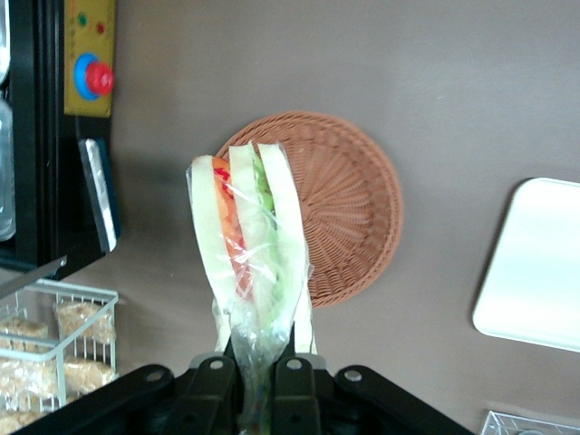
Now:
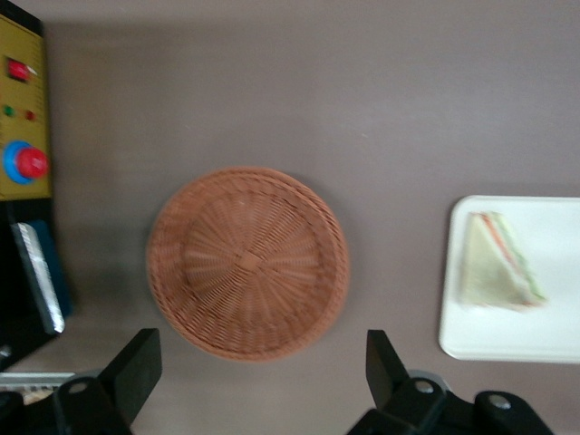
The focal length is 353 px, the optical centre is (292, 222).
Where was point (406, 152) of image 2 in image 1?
[481, 121]
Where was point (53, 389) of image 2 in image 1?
[94, 303]
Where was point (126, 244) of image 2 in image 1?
[178, 176]
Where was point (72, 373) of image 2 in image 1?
[115, 292]
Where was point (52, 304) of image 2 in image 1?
[107, 222]
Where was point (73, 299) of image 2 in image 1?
[122, 223]
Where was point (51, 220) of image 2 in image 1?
[108, 141]
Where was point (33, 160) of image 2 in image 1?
[101, 76]
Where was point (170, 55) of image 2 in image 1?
out of view
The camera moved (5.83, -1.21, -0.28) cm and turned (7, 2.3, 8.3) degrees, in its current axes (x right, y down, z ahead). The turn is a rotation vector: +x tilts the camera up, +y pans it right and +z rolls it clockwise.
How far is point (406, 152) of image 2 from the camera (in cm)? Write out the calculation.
Same point in image 1: (481, 121)
Lens distortion: small
Corrected for the turn = (481, 121) rotated by (-7, -2.3, -8.3) degrees = (445, 144)
Shift in x = 445 - 406 = 39 px
Pixels from centre = 445 - 292 = 153 px
Depth = (focal length × move right - pixels from centre × move ahead) / shift = (353 × 5.83 - 153 × (-0.28)) / 39 = (2057.99 - (-42.84)) / 39 = 2100.83 / 39 = 53.9 cm
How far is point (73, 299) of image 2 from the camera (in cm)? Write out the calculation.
Same point in image 1: (122, 223)
Lens distortion: small
Corrected for the turn = (122, 223) rotated by (-7, -2.3, -8.3) degrees = (107, 293)
Shift in x = 107 - 73 = 34 px
Pixels from centre = 107 - 292 = -185 px
Depth = (focal length × move right - pixels from centre × move ahead) / shift = (353 × 5.83 - (-185) × (-0.28)) / 34 = (2057.99 - 51.8) / 34 = 2006.19 / 34 = 59.0 cm
